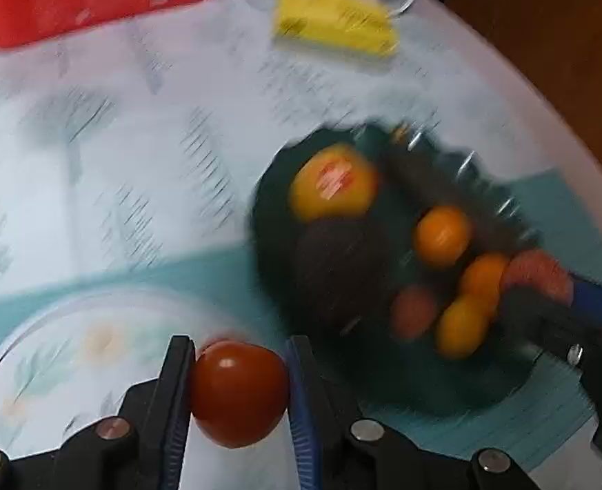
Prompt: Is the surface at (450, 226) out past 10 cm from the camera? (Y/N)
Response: Y.

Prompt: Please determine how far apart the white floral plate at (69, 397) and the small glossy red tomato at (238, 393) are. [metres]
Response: Around 0.164 m.

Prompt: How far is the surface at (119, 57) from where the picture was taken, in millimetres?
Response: Around 383 mm.

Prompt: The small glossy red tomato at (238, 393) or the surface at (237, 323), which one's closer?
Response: The small glossy red tomato at (238, 393).

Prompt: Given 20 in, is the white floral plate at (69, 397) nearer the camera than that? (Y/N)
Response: Y.

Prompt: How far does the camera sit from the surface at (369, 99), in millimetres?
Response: Around 414 mm.

